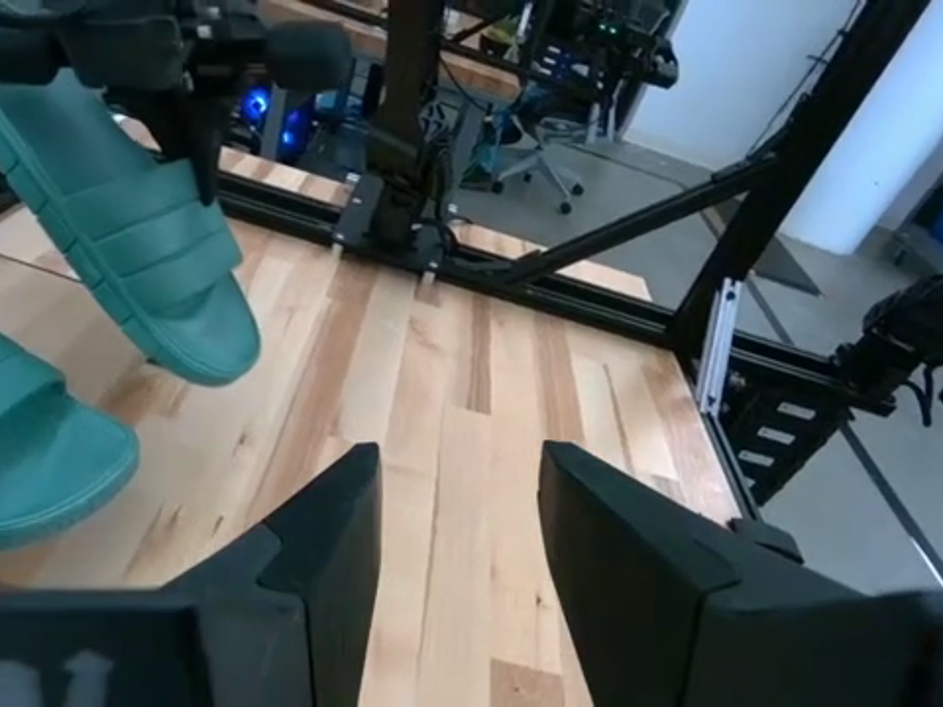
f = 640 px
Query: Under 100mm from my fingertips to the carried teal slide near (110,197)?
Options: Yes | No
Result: No
